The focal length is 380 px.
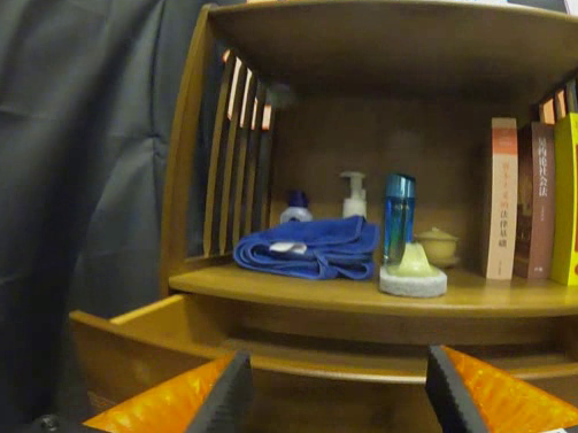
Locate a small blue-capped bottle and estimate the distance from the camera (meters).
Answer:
(297, 207), 0.735 meters

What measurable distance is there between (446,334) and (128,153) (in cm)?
107.3

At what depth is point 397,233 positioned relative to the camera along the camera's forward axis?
66.9 cm

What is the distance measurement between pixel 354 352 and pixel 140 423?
45.3 centimetres

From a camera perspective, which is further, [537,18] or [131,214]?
[131,214]

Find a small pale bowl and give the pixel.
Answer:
[438,245]

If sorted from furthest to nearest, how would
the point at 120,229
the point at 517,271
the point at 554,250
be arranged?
the point at 120,229
the point at 517,271
the point at 554,250

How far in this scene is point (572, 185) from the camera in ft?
1.359

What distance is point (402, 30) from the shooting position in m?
0.444

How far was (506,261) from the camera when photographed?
1.610 ft

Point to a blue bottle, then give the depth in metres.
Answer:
(397,214), 0.666 metres

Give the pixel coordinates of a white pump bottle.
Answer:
(355, 194)

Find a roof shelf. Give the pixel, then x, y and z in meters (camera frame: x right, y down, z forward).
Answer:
(414, 39), at (0.173, -0.294, 0.464)

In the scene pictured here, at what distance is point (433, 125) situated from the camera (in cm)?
70.5

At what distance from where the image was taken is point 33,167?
30.04 inches

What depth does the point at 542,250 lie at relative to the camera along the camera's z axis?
1.568 ft

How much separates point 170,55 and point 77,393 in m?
1.310

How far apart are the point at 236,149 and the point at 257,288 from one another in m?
0.296

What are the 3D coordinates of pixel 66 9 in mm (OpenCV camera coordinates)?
(-662, -655, 769)

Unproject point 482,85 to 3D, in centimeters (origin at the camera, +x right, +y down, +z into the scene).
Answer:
(34.9, -27.9, 58.8)

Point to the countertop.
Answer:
(510, 293)

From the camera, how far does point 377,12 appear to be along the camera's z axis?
40.6 cm

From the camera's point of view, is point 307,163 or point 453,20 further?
point 307,163
